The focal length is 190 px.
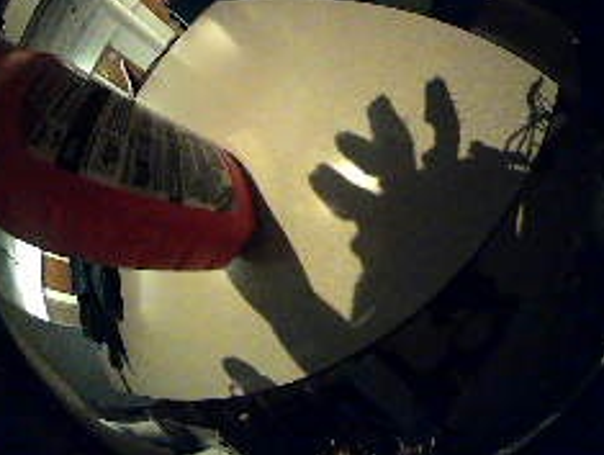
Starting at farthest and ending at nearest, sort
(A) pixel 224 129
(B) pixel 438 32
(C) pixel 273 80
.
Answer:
(A) pixel 224 129
(C) pixel 273 80
(B) pixel 438 32

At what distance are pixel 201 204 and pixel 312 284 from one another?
2.48 inches

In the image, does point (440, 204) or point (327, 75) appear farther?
point (327, 75)

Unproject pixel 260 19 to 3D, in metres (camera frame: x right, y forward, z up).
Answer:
(-0.062, 0.152, 0.260)

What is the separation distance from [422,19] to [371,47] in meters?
0.05

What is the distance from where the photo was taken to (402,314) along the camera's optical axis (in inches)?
3.08

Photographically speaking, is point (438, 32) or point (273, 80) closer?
point (438, 32)

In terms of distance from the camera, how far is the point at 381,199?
0.08 metres

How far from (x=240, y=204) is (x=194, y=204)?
0.103 feet

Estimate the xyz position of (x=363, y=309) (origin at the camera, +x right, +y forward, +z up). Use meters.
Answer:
(0.027, 0.086, -0.038)

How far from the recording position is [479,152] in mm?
62

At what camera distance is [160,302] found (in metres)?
0.17

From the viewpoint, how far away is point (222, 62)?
0.563 feet

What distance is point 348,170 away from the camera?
0.09 m

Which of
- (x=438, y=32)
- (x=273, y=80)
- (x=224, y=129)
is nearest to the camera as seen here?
(x=438, y=32)

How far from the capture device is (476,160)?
63 millimetres

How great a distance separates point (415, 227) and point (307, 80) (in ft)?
0.38

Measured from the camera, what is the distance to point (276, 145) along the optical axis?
0.12m

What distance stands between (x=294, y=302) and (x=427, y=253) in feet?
0.22

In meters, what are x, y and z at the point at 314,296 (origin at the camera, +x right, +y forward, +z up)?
(0.006, 0.098, -0.034)

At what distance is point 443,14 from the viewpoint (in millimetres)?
456

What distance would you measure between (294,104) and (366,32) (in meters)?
0.08

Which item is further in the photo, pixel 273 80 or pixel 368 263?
pixel 273 80
